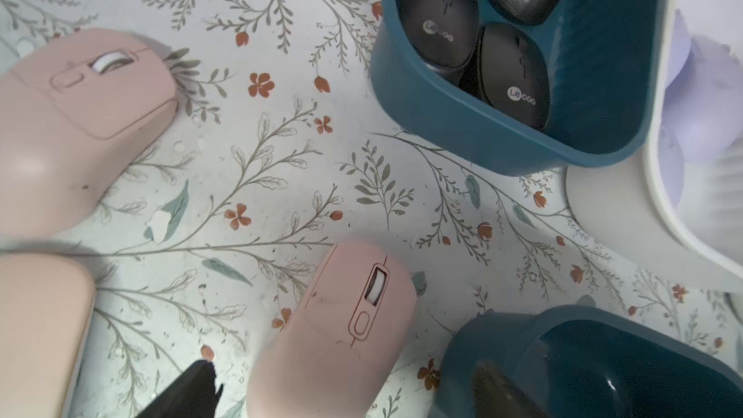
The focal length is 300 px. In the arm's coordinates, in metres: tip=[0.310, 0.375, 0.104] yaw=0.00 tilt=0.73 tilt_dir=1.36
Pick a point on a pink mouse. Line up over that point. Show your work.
Pink mouse: pixel (322, 369)
Spot straight below the gripper: (327, 352)
Gap right in the image ~ -0.002 m
Gap up in the image ~ -0.007 m
Image right, in the arm's axes = (cos(yaw), sin(yaw)) = (cos(0.00), sin(0.00)) = (1.000, 0.000)
Image up, in the arm's axes = (-sin(yaw), cos(yaw)) = (0.000, 1.000)
Move = gap right * image right + gap up * image up = -0.002 * (1.000, 0.000) + (-0.007) * (0.000, 1.000) = (-0.002, -0.007) m
Goal = tip + move = (0.310, 0.375) + (-0.002, -0.007) = (0.308, 0.368) m
Length of the move = sqrt((-0.002)**2 + (-0.007)**2) = 0.007 m
Lined up to begin with (within 0.02 m)? 0.007 < 0.02, so yes
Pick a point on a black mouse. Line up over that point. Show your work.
Black mouse: pixel (505, 76)
Spot straight below the gripper: (327, 352)
Gap right in the image ~ 0.119 m
Gap up in the image ~ 0.159 m
Image right, in the arm's axes = (cos(yaw), sin(yaw)) = (cos(0.00), sin(0.00)) = (1.000, 0.000)
Image up, in the arm's axes = (-sin(yaw), cos(yaw)) = (0.000, 1.000)
Move = gap right * image right + gap up * image up = 0.119 * (1.000, 0.000) + 0.159 * (0.000, 1.000) = (0.119, 0.159) m
Goal = tip + move = (0.310, 0.375) + (0.119, 0.159) = (0.429, 0.534) m
Length of the move = sqrt(0.119**2 + 0.159**2) = 0.199 m
Lined up to begin with (within 0.02 m)? 0.199 >= 0.02, so no
